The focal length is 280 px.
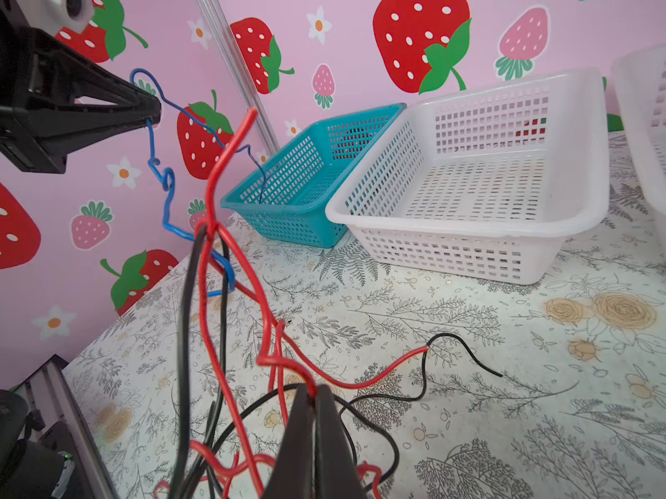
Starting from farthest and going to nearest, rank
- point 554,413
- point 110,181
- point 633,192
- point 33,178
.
1. point 110,181
2. point 33,178
3. point 633,192
4. point 554,413

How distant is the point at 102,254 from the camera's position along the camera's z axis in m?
0.570

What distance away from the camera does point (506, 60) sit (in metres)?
0.495

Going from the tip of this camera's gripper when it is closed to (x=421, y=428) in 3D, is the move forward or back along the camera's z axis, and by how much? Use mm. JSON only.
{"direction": "forward", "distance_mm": 155}

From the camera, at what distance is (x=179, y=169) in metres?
0.679

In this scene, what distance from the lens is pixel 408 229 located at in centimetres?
28.4

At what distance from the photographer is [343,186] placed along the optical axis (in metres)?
0.394

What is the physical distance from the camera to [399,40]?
55.4 cm

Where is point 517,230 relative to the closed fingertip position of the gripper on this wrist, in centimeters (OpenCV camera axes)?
(15.3, -6.2, 13.8)

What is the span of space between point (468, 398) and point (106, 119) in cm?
35.5

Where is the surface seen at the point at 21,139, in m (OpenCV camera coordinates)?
(-0.206, -0.069, 0.170)

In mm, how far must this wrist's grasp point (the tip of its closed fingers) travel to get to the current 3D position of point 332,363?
239

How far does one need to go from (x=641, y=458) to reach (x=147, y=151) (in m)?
0.830

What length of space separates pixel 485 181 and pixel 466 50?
0.240 metres

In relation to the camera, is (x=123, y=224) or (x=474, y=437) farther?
(x=123, y=224)

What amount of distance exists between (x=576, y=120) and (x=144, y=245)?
814 millimetres

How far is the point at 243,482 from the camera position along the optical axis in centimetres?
26.2

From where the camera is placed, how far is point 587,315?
274 millimetres

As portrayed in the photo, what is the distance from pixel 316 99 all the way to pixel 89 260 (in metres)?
0.633

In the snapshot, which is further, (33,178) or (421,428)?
(33,178)

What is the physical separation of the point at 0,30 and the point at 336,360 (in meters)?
0.359

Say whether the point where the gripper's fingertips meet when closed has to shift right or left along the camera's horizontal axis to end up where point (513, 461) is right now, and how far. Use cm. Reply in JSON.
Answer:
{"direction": "right", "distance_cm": 13.8}

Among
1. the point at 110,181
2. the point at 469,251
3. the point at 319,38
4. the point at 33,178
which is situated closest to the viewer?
the point at 469,251

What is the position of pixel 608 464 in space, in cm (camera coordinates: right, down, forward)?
(18.3, 13.4, 20.3)

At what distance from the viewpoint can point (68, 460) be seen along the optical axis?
0.320 meters

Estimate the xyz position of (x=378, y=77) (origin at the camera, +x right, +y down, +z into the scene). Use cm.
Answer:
(9.9, -35.5, 61.6)

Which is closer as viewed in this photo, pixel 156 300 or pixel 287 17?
pixel 156 300
